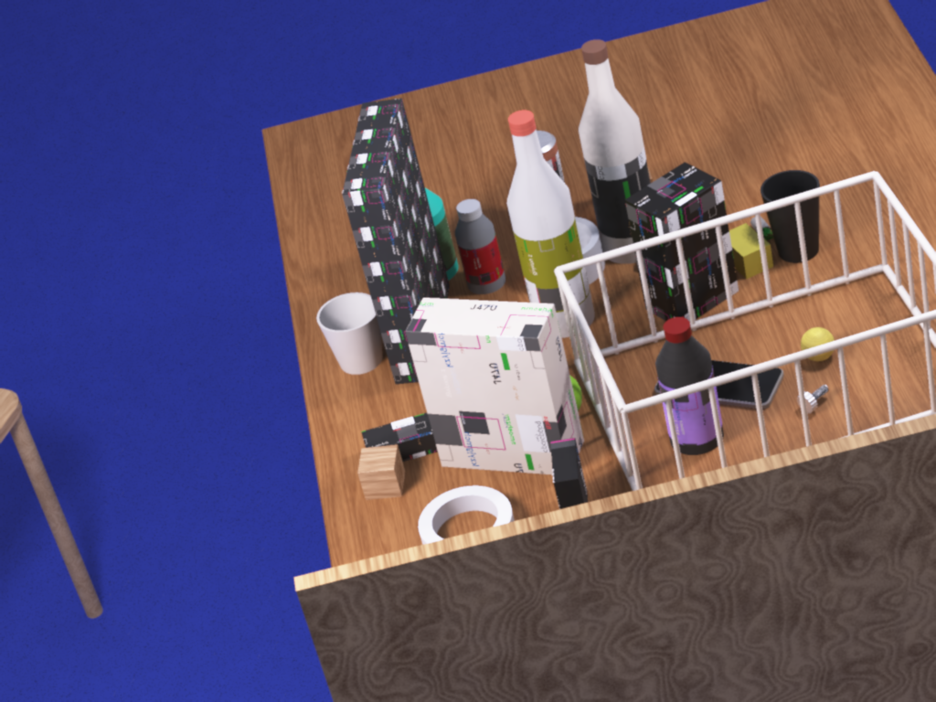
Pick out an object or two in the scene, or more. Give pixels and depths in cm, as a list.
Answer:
- block (749, 251): 287.2 cm
- bottle (683, 372): 258.0 cm

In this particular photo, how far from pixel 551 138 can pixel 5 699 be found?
1.390 meters

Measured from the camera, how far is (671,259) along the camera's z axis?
277.2 centimetres

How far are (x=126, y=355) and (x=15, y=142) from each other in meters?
0.908

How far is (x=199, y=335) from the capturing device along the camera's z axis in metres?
4.377

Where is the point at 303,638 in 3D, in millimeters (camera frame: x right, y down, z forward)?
(-259, 454, 3683)

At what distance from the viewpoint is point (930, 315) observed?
2.531m

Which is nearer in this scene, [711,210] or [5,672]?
[711,210]

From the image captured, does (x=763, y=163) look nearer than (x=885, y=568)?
No

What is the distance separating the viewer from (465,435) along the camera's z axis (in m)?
2.676

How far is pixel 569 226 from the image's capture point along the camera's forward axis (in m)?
2.786

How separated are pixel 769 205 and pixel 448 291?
18.11 inches

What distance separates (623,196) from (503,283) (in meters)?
0.200

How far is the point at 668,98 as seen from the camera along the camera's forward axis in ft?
10.643

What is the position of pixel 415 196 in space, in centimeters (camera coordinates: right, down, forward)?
(-6.4, -18.8, 284.4)

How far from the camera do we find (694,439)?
2.636m

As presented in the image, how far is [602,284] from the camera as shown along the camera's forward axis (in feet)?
9.047

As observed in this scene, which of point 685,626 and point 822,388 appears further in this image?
point 822,388
